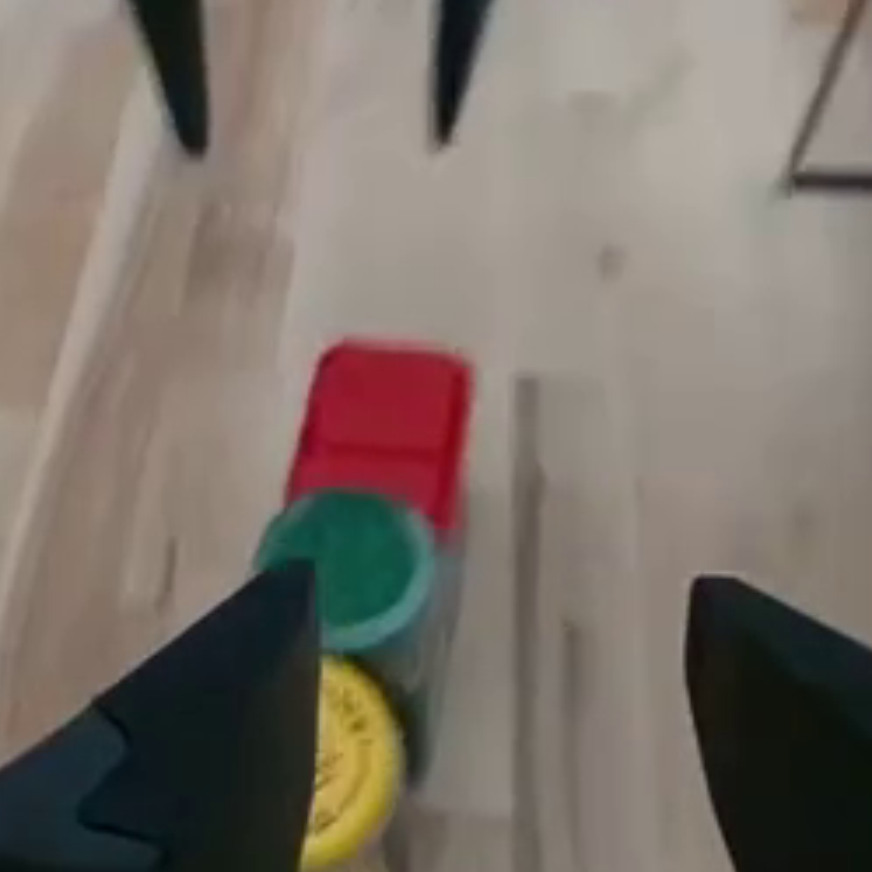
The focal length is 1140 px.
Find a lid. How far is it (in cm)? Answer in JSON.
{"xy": [355, 733], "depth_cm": 24.8}
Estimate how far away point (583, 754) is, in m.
0.353
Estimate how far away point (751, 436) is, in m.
0.414
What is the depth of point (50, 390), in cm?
43.8
